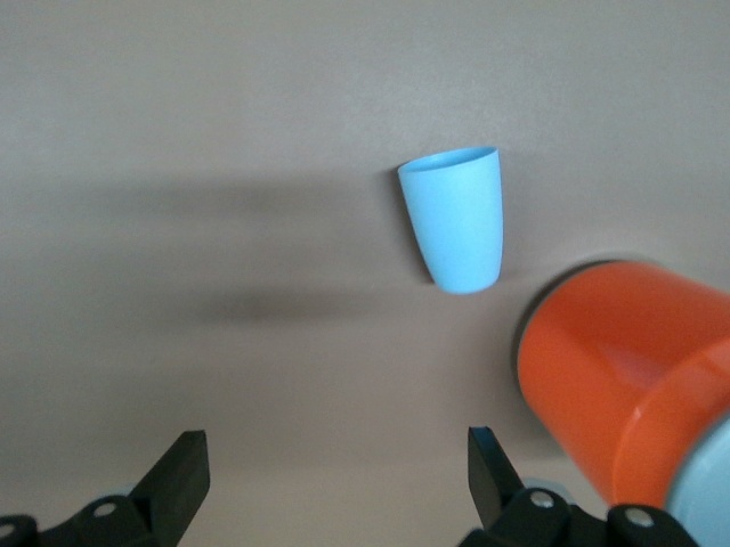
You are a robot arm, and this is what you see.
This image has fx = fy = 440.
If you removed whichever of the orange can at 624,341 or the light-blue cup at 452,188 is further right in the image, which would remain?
The light-blue cup.
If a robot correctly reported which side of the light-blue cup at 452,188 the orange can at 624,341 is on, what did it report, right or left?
Right.
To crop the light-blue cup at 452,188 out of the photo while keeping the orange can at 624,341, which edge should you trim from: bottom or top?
Top.
